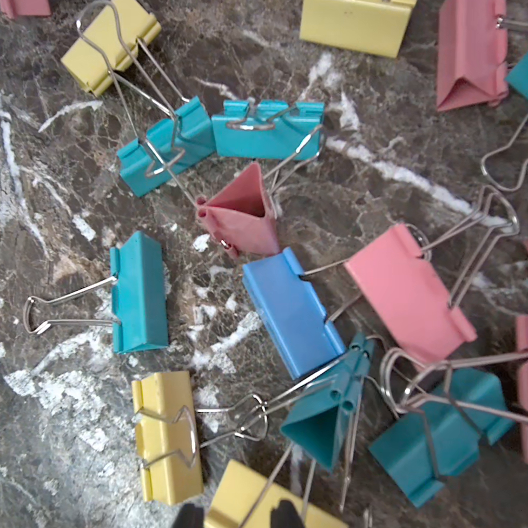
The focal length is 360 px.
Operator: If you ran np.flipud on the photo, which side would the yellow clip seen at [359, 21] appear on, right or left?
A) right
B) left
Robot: A)
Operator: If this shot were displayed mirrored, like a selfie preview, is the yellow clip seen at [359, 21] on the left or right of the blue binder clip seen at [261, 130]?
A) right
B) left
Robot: B)
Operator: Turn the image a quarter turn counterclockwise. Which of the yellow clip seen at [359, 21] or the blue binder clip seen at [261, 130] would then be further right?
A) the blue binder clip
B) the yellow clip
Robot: A)
